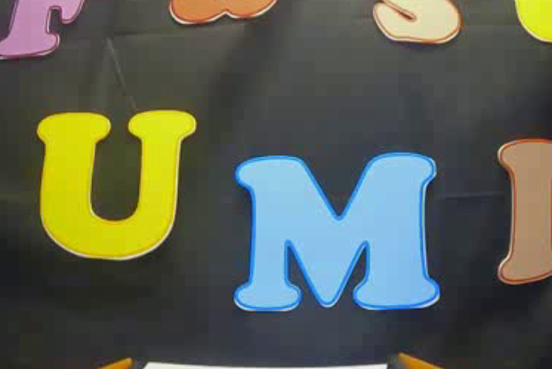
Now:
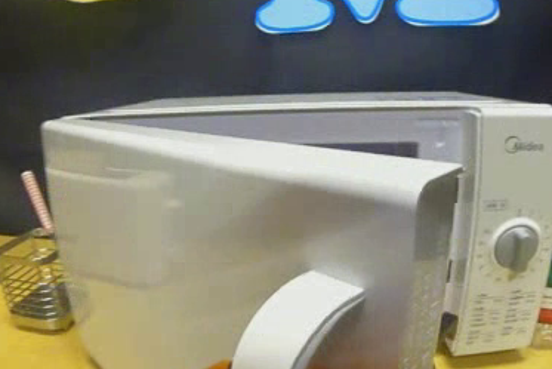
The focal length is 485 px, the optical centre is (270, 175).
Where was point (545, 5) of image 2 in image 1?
[481, 276]
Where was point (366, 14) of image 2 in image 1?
[328, 300]
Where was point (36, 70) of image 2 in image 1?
[34, 297]
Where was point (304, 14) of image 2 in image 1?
[276, 296]
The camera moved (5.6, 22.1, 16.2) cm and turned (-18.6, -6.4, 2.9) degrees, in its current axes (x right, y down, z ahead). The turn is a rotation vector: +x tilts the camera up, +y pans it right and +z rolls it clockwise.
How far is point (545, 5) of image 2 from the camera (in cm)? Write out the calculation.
Same point in image 1: (481, 276)
Lens distortion: too large to triangulate
Depth by eye ~ 59.5 cm
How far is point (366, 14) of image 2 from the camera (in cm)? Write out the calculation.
Same point in image 1: (328, 300)
Lens distortion: too large to triangulate
Depth by eye ~ 63.8 cm
